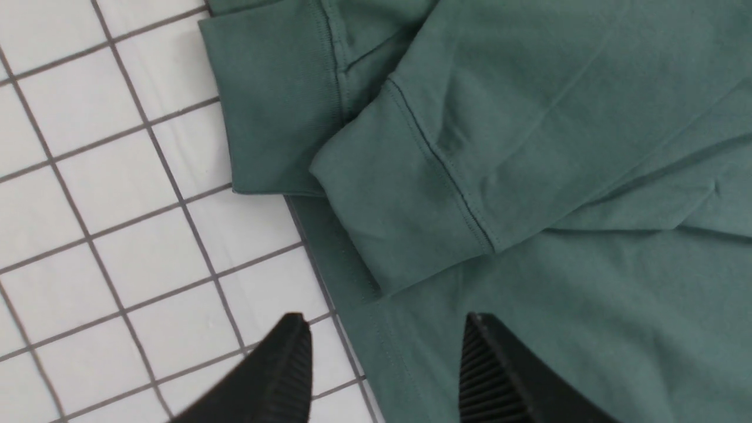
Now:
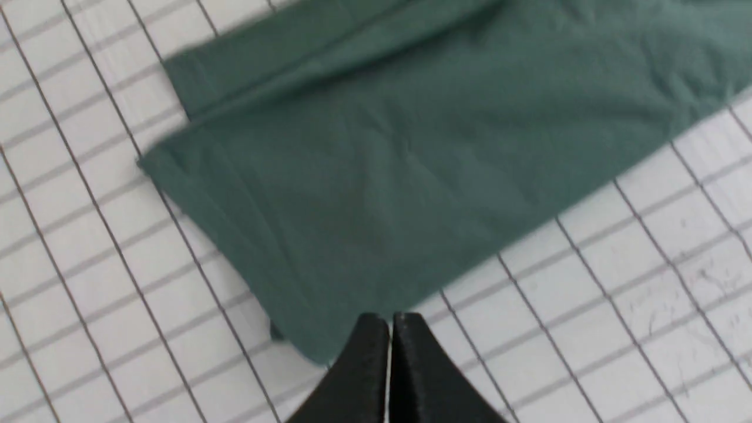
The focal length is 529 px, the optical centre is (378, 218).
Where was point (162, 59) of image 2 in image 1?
out of view
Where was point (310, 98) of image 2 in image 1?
out of view
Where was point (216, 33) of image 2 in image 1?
out of view
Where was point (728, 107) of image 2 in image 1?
out of view
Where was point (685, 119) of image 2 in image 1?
out of view
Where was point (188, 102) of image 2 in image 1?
out of view
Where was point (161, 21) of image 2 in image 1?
out of view
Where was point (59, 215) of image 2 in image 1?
out of view
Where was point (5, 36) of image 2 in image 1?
out of view
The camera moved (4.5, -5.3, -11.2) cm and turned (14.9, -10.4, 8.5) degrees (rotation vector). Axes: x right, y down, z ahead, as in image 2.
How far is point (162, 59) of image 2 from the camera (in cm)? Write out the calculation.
Same point in image 1: out of view, so can't triangulate
Depth by eye: about 41.0 cm
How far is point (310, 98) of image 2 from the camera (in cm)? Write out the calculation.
Same point in image 1: out of view, so can't triangulate
Depth by eye: about 39.5 cm
